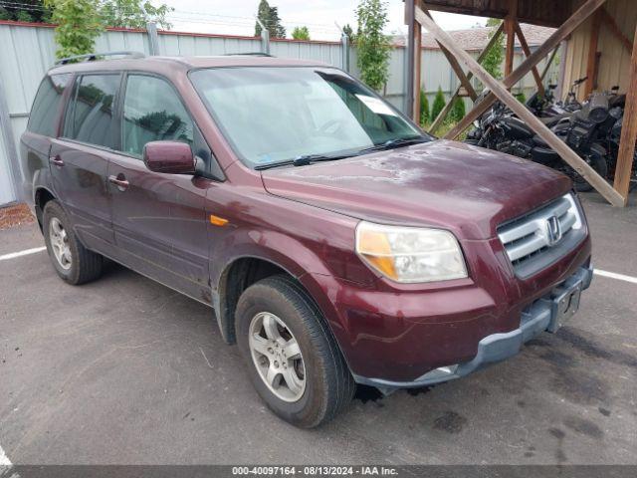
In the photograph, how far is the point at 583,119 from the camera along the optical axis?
7.41 metres

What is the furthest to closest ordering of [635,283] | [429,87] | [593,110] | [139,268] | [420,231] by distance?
[429,87], [593,110], [635,283], [139,268], [420,231]

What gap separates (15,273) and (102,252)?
66.4 inches

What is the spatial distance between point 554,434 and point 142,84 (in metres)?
3.22

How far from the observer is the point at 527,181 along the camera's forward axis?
277 centimetres

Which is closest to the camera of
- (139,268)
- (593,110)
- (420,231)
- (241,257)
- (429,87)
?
(420,231)

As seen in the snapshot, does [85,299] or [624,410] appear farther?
[85,299]

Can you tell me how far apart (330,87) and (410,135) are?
0.64 meters

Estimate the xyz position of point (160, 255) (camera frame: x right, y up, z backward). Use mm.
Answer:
(-1021, -106, -3465)

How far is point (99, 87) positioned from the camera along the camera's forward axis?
4035mm

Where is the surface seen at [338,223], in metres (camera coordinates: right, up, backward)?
(0.09, 0.07, -2.37)

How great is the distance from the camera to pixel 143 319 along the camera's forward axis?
4145mm

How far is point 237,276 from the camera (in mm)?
2994

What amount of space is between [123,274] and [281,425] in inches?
113

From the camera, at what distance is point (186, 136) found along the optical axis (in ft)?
10.3

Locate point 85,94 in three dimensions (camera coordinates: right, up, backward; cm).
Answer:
(-183, 114, -420)

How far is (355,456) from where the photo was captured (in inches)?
102

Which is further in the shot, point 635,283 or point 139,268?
point 635,283

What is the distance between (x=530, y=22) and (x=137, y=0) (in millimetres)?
7568

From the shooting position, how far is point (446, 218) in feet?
7.61

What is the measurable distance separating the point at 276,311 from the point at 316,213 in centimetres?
54

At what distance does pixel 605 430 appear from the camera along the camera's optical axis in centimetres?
269
